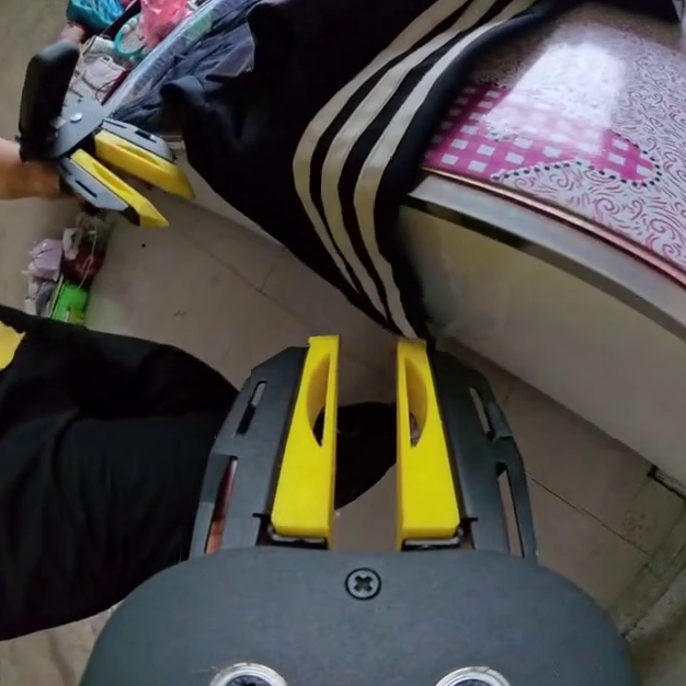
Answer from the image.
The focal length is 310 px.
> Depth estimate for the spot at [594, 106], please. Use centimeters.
10.2 centimeters
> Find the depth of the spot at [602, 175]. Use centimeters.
9.9 centimeters
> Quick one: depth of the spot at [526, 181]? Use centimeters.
11.7 centimeters
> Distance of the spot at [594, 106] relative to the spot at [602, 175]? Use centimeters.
5.4 centimeters
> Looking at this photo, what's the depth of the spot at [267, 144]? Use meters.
0.206 meters
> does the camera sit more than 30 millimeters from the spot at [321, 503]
Yes
